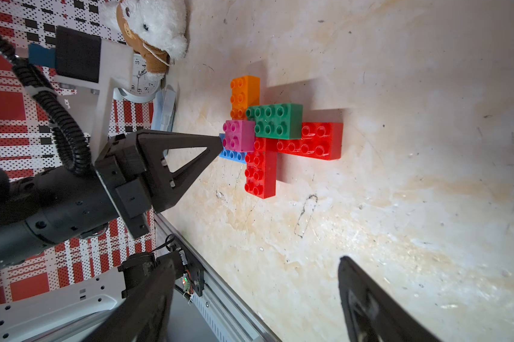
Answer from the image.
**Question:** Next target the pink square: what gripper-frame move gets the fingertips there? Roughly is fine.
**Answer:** 17mm left, 11mm up and 141mm forward.

